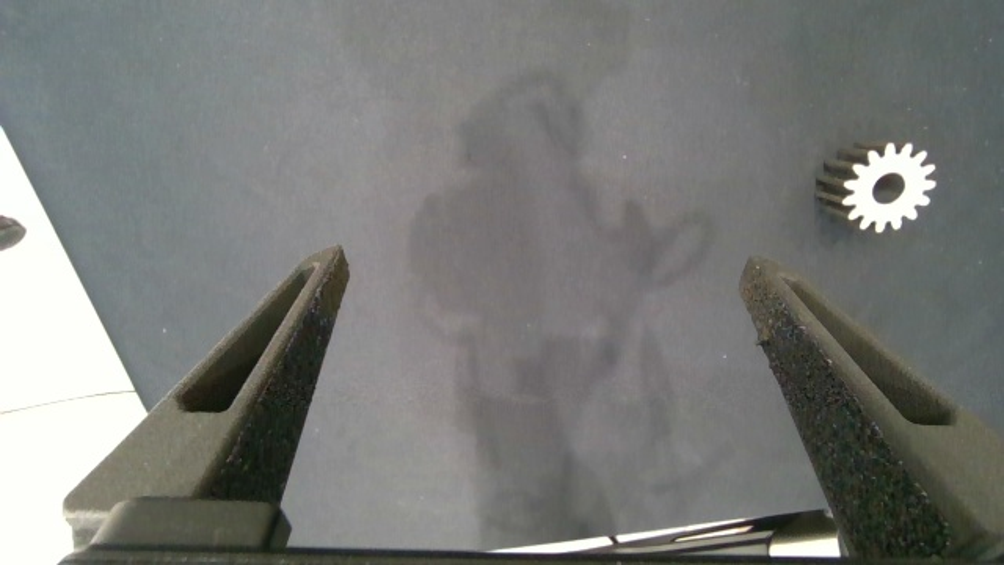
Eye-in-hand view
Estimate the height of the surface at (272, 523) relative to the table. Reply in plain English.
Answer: Its height is 22.6 cm.
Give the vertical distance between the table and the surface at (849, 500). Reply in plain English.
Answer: Its height is 20.5 cm.
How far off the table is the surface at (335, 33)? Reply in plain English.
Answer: It's 0.0 cm up.
